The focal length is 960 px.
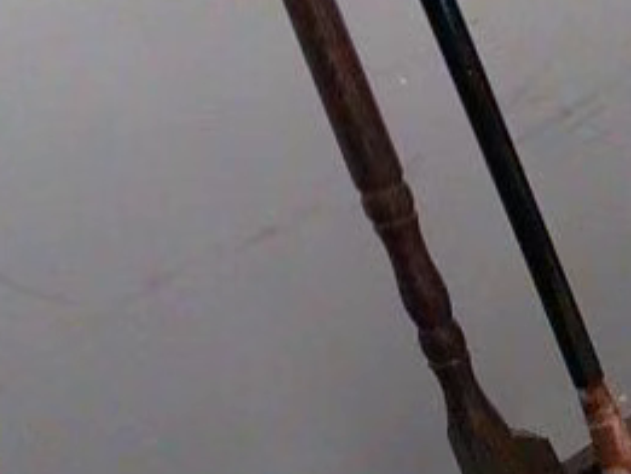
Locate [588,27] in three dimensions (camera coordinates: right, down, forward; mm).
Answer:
(123, -94, 421)

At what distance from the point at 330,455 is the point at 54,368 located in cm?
12.5

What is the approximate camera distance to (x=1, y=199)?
0.355m

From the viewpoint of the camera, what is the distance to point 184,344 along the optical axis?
38.9cm

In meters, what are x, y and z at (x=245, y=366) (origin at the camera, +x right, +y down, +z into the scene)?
(-0.029, 0.053, 0.400)

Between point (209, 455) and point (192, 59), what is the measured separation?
163 mm

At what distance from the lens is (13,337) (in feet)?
1.203

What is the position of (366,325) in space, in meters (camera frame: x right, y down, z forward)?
(0.022, 0.038, 0.415)

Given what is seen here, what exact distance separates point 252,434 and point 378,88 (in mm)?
154

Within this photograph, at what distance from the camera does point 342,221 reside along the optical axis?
0.401m

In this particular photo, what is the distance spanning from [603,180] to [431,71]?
0.341ft

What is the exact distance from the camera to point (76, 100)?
0.356 m

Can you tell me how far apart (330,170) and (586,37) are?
134 mm

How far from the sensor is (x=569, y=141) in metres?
0.430

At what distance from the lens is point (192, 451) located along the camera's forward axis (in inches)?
15.72

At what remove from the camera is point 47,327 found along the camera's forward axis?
1.215 ft

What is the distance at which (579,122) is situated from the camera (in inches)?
16.93

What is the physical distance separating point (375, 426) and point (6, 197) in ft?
0.607
